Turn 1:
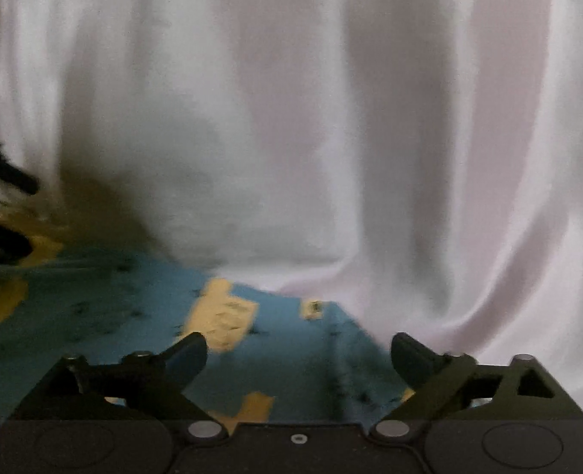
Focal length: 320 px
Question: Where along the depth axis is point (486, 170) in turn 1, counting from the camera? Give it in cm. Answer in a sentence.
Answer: The camera is 13 centimeters from point (486, 170) in turn 1.

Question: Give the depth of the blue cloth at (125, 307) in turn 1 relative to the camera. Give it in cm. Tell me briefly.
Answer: Estimated at 22 centimeters.

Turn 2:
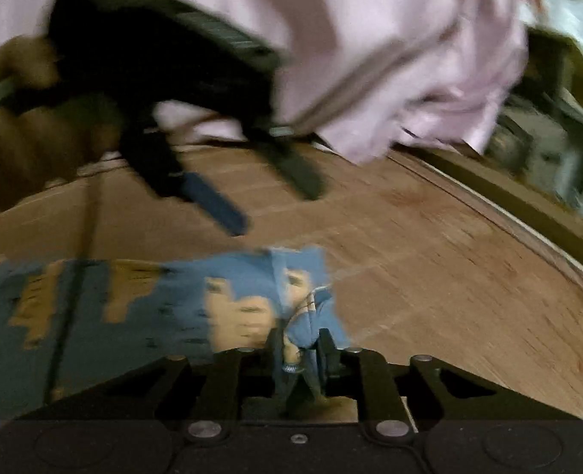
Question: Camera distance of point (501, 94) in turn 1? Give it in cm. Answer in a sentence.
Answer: Its depth is about 11 centimeters.

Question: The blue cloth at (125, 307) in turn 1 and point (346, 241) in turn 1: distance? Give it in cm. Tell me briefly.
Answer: ~17 centimeters

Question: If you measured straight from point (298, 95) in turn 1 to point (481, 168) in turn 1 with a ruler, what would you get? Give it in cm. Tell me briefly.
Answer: roughly 10 centimeters

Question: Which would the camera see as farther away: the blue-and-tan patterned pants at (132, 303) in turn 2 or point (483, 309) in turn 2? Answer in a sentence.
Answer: Point (483, 309) in turn 2 is deeper.

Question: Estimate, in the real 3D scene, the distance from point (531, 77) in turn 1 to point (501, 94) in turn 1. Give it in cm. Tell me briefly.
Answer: Looks like 2 centimeters.

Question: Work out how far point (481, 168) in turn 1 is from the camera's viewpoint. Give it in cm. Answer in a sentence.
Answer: It's about 13 centimeters away.

